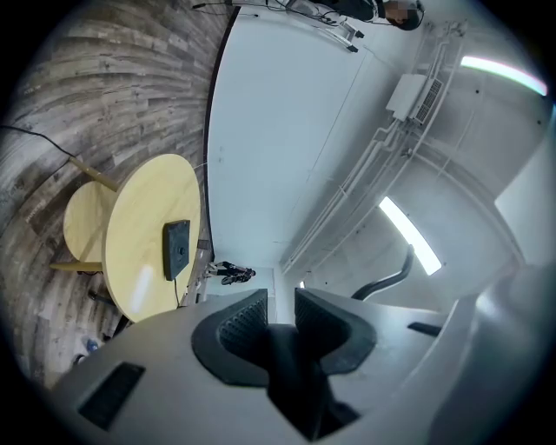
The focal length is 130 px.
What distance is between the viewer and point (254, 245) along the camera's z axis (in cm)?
444.4

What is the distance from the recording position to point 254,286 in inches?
178.87

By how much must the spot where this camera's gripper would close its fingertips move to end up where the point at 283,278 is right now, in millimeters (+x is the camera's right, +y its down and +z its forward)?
(167, 2200, 4954)

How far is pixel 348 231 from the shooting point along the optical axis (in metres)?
3.561

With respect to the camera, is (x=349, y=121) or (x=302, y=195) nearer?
(x=349, y=121)

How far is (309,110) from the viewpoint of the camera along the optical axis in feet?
6.416

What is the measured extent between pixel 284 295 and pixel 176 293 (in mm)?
4833

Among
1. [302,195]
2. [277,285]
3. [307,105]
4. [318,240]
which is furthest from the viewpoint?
[277,285]

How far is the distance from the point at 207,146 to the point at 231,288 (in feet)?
14.393

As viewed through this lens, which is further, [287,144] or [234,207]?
[234,207]

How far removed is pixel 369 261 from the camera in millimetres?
2830

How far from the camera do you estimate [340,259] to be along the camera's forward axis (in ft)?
12.416

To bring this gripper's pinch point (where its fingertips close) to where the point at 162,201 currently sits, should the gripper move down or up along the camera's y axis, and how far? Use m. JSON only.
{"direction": "up", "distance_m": 0.124}

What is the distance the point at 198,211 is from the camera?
2.340ft

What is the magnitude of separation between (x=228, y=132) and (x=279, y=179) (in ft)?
4.785

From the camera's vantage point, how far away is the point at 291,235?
4312 mm

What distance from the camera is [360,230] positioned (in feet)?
10.683

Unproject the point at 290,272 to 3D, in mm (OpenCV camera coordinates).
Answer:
(476, 2092, 5319)

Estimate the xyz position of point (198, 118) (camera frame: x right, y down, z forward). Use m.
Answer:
(-1.342, -1.739, 1.622)

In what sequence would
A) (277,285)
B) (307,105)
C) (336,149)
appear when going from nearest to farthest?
(307,105) → (336,149) → (277,285)

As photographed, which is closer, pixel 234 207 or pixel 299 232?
pixel 234 207

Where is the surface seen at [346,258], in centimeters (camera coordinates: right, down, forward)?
(199.8, 106.3, 359.5)

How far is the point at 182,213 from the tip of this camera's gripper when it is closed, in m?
0.605

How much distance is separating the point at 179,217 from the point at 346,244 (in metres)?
4.094

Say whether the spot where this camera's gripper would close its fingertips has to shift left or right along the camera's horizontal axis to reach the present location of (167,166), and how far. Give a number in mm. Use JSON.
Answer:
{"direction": "left", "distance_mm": 362}

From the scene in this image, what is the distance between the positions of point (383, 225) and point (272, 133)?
10.388 feet

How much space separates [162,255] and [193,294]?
321.4 cm
